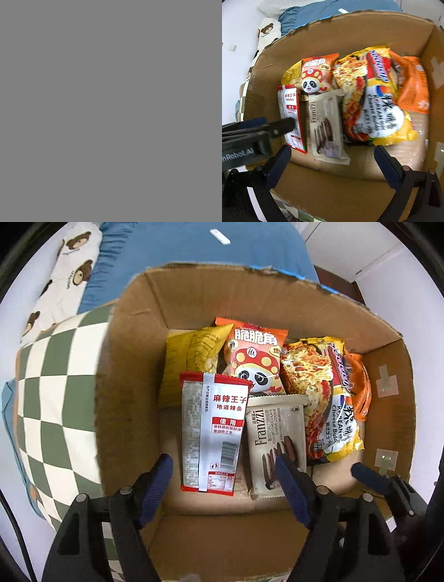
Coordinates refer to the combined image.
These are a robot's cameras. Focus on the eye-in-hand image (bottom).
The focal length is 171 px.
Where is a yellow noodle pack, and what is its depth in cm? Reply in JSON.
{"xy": [328, 405], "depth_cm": 16.3}
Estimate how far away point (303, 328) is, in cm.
16.7
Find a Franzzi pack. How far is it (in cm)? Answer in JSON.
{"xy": [277, 443], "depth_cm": 16.3}
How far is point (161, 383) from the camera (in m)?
0.159
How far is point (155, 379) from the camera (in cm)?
16.0
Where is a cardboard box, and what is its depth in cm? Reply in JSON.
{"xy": [133, 388], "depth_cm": 12.2}
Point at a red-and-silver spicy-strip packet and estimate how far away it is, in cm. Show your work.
Pixel: (212, 432)
Edges: (181, 430), (241, 436)
Size in the image = sqrt((241 - 181)**2 + (436 - 430)**2) = 60 px
Actual size ~ 5.3 cm
Depth = focal length * actual size / size in the image = 171 * 5.3 / 60 = 15.1 cm
